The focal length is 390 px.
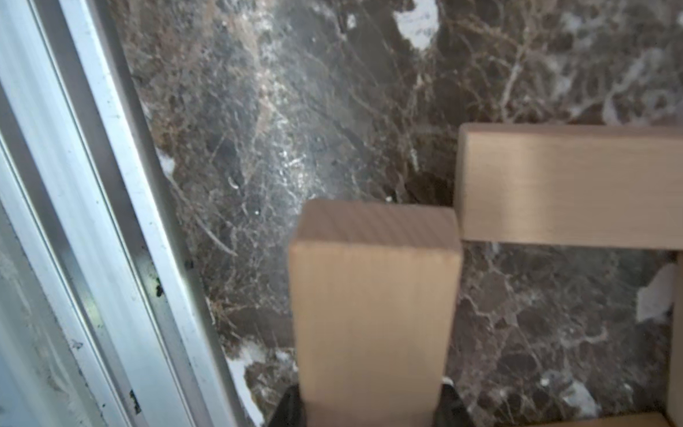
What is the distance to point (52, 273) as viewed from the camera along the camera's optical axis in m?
0.153

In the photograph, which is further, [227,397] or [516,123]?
[227,397]

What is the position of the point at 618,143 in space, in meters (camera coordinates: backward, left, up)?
(-0.093, -0.070, 0.017)

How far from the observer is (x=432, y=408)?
87 millimetres

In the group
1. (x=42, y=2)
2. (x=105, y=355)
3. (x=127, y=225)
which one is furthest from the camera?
(x=105, y=355)

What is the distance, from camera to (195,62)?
0.384 ft

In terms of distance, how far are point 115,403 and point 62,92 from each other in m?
0.118

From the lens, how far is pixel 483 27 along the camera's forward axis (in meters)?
0.101

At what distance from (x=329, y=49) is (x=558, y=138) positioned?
0.217ft

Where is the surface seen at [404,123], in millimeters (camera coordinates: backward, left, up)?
(-114, -19, 25)

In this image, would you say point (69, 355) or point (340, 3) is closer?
point (340, 3)

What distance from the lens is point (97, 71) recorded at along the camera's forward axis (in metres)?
0.123

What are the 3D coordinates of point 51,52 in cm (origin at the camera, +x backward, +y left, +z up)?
(-12.3, 8.9, 4.7)

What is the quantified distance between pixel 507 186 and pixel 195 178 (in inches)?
3.86

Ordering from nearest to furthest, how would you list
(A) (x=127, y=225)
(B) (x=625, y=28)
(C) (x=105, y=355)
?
(B) (x=625, y=28) → (A) (x=127, y=225) → (C) (x=105, y=355)

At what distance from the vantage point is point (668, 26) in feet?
0.305

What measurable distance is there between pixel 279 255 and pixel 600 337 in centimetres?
11.4

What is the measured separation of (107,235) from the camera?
145mm

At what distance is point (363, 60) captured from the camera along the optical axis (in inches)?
4.29

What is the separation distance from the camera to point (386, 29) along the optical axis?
0.105 meters

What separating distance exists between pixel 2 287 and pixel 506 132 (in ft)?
0.609

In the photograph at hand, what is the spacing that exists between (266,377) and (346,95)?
10.8cm

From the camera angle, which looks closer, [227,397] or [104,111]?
[104,111]
